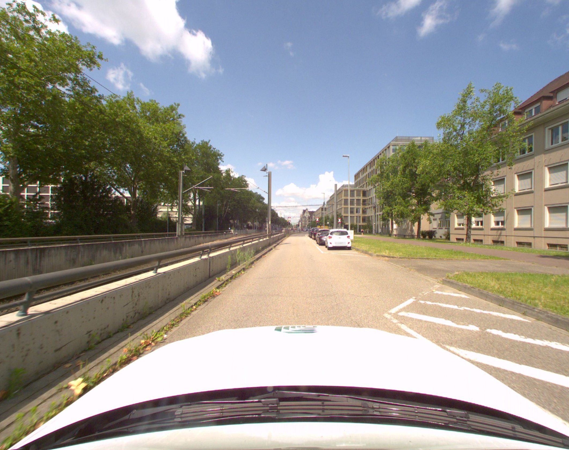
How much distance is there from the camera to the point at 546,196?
23264 millimetres

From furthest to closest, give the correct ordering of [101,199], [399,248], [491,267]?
[101,199], [399,248], [491,267]

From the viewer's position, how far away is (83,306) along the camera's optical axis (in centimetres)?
316

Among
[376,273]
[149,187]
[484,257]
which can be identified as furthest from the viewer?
[149,187]

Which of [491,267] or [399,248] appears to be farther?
[399,248]

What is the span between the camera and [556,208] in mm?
22548

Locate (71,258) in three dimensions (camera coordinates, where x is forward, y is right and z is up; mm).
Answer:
(12435, -9881, -1532)

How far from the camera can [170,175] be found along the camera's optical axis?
99.8 ft

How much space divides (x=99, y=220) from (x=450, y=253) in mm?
33038

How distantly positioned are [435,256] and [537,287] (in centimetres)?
745

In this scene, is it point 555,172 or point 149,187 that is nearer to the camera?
point 555,172

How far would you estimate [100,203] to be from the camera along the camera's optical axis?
27.8 m

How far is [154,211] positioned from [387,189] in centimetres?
3668

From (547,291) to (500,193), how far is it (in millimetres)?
23718

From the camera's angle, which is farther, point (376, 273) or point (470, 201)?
point (470, 201)

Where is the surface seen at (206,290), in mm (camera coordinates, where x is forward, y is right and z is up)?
(6371, -1881, -1563)

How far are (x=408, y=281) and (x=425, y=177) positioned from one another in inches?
1177

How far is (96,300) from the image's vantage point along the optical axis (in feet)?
11.0

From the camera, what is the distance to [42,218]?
76.0 ft

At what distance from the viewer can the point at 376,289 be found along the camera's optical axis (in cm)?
631

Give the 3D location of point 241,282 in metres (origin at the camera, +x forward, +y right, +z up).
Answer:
(7.62, -1.24, -1.64)

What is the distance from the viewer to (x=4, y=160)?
21.1m

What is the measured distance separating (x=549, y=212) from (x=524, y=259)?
53.7 ft
